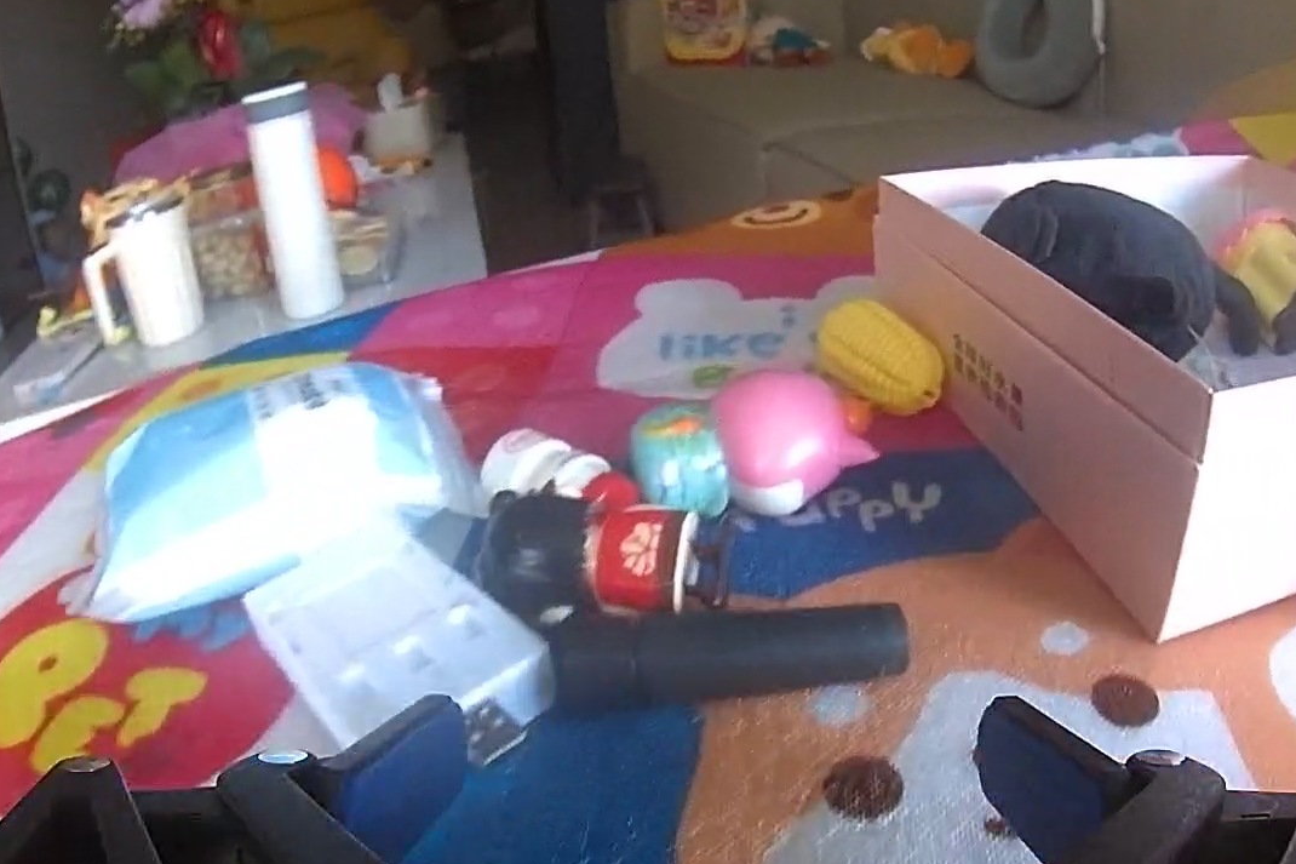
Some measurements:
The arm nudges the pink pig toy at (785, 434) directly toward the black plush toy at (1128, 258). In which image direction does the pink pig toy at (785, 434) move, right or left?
right
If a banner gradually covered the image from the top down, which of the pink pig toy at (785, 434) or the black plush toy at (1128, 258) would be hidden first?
the black plush toy
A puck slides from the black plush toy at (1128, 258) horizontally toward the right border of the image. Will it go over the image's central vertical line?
no
